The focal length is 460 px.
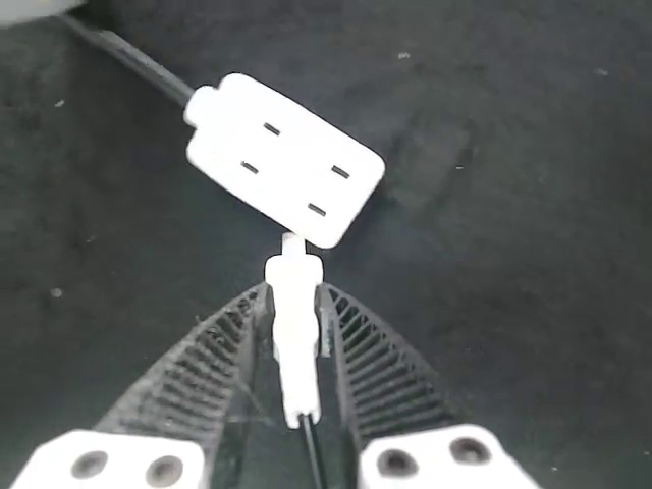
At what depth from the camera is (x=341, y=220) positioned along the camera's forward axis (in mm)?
122

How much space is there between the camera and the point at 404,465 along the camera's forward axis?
0.245 ft

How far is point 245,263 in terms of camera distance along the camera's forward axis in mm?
148

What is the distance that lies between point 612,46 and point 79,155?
0.537 feet

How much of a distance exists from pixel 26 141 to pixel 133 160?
33 mm

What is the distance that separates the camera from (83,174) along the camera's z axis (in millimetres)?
144

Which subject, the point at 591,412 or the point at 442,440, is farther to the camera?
the point at 591,412

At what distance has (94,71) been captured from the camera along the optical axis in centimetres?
13.8

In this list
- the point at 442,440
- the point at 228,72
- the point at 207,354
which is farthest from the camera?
the point at 228,72

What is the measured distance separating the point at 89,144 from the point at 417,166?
101 millimetres

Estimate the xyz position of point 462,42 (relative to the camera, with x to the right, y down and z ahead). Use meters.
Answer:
(0.042, -0.057, 0.137)

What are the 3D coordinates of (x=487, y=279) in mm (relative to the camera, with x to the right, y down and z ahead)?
(53, 14, 148)

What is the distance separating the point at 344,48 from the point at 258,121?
0.039m

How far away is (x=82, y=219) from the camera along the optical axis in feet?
0.482

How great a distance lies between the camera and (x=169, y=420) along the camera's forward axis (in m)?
0.082

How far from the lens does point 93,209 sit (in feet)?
0.480

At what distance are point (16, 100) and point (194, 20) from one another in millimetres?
59

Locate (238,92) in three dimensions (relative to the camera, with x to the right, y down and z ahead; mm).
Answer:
(-21, -38, 122)

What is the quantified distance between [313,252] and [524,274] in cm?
6.7

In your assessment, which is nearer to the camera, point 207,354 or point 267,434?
point 207,354

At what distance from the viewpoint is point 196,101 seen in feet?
0.414

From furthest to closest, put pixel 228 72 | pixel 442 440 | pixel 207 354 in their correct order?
pixel 228 72, pixel 207 354, pixel 442 440
